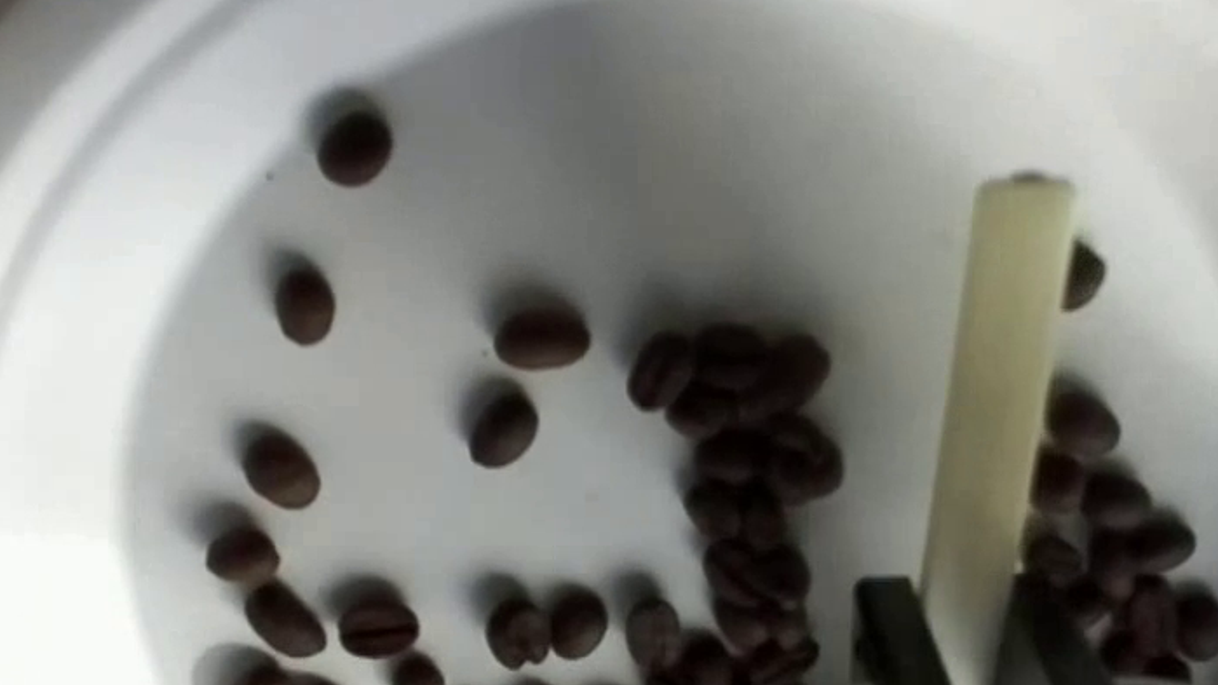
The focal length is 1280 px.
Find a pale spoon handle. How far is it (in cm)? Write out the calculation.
Position in the image: (1001, 382)
Edges: (942, 437), (1037, 451)
Span in the image = sqrt((1037 - 942)**2 + (451 - 437)**2) = 96 px
True span ~ 1.1 cm
Distance = focal length * true span / span in the image = 1280 * 1.1 / 96 = 14.7 cm
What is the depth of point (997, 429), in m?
0.150
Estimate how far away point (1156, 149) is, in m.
0.161
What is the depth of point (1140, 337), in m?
0.175
